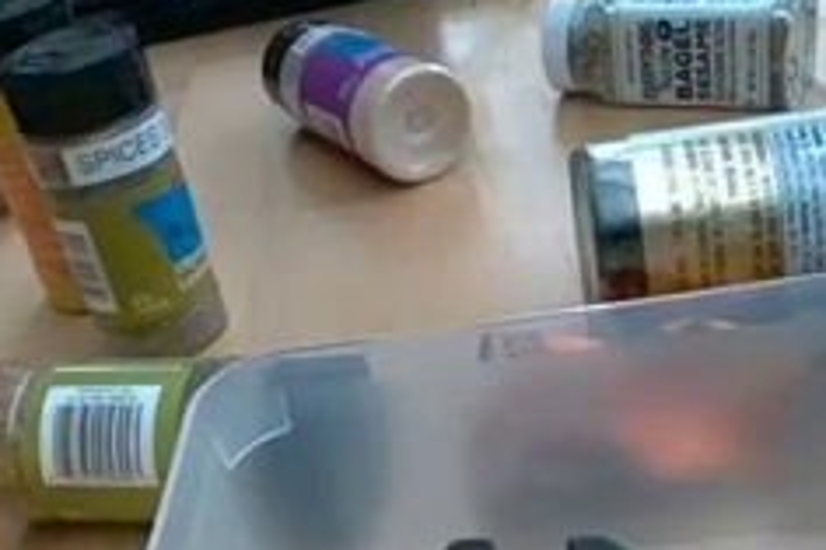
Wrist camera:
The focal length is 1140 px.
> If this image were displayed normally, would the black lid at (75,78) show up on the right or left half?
left
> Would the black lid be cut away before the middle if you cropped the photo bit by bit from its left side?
yes
